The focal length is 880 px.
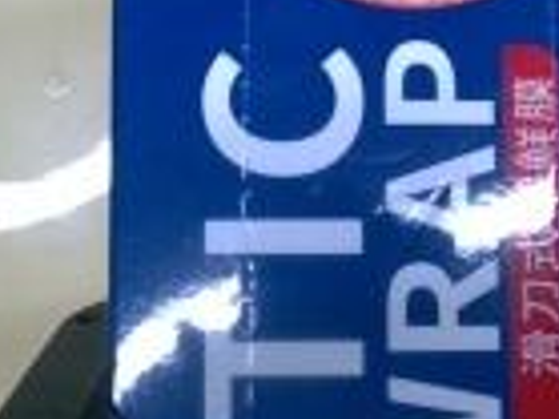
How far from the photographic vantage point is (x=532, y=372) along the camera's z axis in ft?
0.270

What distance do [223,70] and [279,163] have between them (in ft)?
0.035

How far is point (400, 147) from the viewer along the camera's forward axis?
8.6 cm

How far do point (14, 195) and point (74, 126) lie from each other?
3.7cm

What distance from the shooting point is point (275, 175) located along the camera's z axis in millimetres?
85

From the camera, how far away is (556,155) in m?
0.086

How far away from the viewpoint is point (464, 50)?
88mm

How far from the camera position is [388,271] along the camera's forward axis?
8.4 cm

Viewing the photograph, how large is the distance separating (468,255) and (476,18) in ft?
0.078

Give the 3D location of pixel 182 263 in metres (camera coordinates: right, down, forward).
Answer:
(-0.009, 0.005, 0.084)

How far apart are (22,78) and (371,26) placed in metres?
0.300

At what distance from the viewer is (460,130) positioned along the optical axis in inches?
3.41

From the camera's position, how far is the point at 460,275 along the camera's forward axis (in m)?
0.084

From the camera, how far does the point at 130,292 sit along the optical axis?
83 mm

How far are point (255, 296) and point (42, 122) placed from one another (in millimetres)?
299

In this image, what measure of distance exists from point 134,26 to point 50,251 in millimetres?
285

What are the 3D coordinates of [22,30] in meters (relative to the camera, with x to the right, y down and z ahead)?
(-0.105, -0.072, 0.365)

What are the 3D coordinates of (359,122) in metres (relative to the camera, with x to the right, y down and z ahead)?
(0.008, -0.008, 0.086)
